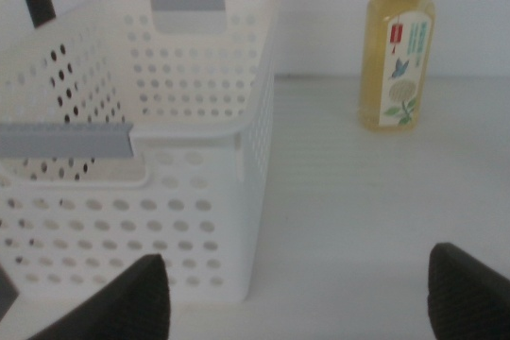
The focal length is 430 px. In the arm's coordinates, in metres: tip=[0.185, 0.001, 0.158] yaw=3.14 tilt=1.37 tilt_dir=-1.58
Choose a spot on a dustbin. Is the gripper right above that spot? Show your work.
Dustbin: at (177, 190)
Spot straight below the gripper: below the picture
Gap right in the picture: about -0.060 m
Gap up in the picture: about 0.094 m
Picture right, in the arm's axes = (cos(yaw), sin(yaw)) = (cos(3.14), sin(3.14)) = (-1.000, 0.002)
Picture up, in the arm's axes = (-sin(yaw), cos(yaw)) = (-0.002, -1.000)
Move = gap right * picture right + gap up * picture up = -0.060 * (-1.000, 0.002) + 0.094 * (-0.002, -1.000) = (0.060, -0.094) m
New position = tip + move = (0.185, 0.001) + (0.060, -0.094) = (0.245, -0.093) m
Length of the move = sqrt(0.060^2 + (-0.094)^2) = 0.112 m
Lined up (within 0.02 m)? 0.112 >= 0.02, so no
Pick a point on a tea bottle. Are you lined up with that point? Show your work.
Tea bottle: at (398, 64)
Spot straight below the gripper: below the picture
Gap right in the picture: about 0.109 m
Gap up in the picture: about 0.339 m
Picture right, in the arm's axes = (cos(yaw), sin(yaw)) = (cos(3.14), sin(3.14)) = (-1.000, 0.002)
Picture up, in the arm's axes = (-sin(yaw), cos(yaw)) = (-0.002, -1.000)
Move = gap right * picture right + gap up * picture up = 0.109 * (-1.000, 0.002) + 0.339 * (-0.002, -1.000) = (-0.110, -0.339) m
New position = tip + move = (0.185, 0.001) + (-0.110, -0.339) = (0.075, -0.338) m
Length of the move = sqrt((-0.110)^2 + (-0.339)^2) = 0.356 m
Lined up (within 0.02 m)? 0.356 >= 0.02, so no
